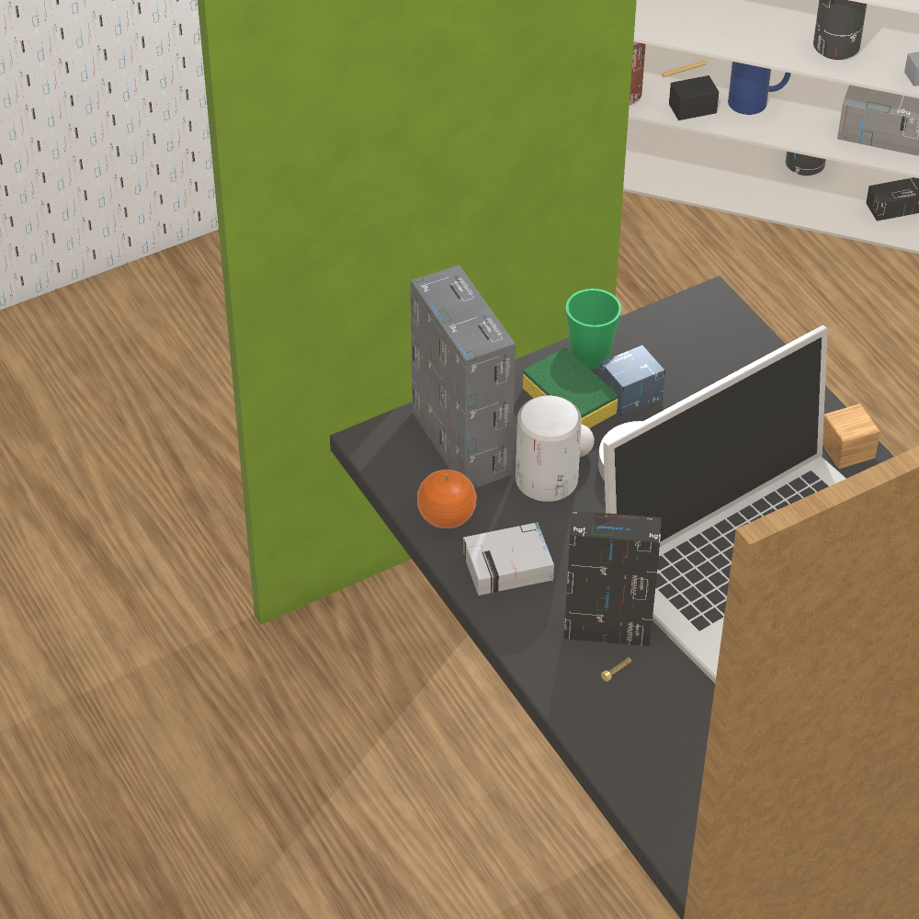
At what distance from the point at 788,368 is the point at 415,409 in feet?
1.521

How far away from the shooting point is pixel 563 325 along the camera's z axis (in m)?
3.379

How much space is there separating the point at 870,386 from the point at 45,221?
4.421ft

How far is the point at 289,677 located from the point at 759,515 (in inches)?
35.17

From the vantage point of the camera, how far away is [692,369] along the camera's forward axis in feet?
9.706

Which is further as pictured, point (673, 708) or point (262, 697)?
point (262, 697)

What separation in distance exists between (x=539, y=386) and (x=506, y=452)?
5.06 inches

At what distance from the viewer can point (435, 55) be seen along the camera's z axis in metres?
2.903

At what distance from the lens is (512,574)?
106.20 inches

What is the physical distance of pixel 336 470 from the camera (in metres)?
3.327

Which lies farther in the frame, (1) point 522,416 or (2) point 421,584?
(2) point 421,584

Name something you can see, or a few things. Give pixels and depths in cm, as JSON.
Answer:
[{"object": "bolt", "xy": [617, 668], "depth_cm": 262.9}, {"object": "cube", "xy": [850, 436], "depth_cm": 281.4}]

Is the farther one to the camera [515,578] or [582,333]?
[582,333]

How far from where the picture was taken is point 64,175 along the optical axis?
3796 mm

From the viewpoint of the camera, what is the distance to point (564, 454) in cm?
275.0

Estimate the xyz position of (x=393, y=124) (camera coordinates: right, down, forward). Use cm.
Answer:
(-8.1, -41.3, 294.3)

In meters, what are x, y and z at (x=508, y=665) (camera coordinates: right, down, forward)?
(0.054, 0.228, 2.641)

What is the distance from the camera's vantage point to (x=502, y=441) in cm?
278.4
